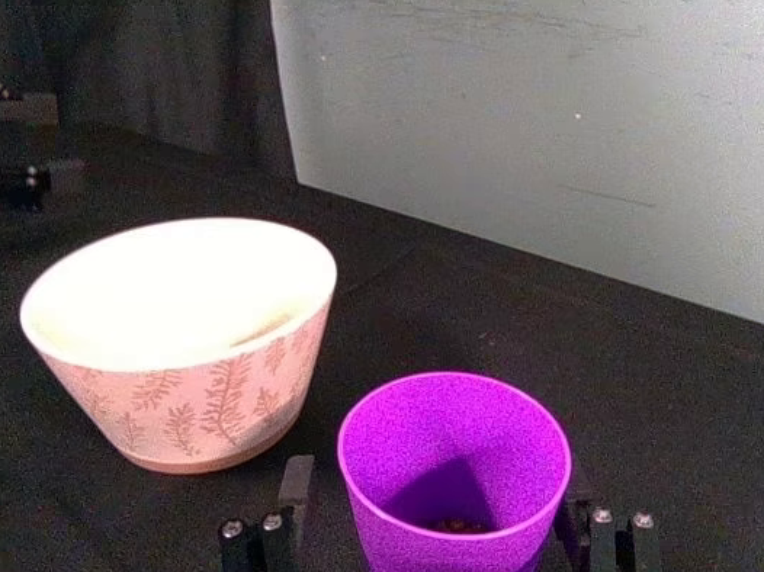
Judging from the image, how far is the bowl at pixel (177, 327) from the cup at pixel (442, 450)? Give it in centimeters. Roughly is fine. Estimated: 20 centimeters.
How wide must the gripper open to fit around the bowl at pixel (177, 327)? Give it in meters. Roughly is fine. I'd say 0.11 meters.
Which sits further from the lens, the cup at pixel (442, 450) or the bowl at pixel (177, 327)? The bowl lies farther out.
